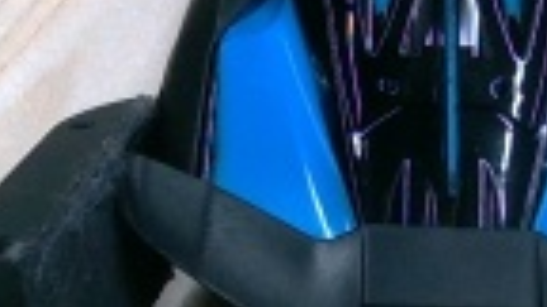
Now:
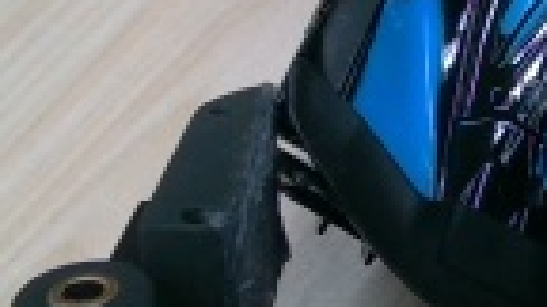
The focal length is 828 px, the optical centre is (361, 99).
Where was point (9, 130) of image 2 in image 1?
out of view
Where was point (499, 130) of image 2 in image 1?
moved
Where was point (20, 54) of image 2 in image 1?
out of view
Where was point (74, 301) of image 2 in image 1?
on the gripper
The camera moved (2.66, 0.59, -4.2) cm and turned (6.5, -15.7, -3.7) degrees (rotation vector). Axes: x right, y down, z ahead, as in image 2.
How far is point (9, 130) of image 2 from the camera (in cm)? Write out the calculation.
In image 1: out of view, so can't triangulate
Depth: about 18.9 cm
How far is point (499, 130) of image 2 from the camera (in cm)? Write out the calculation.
In image 1: it moved, so can't triangulate
Depth: about 9.8 cm
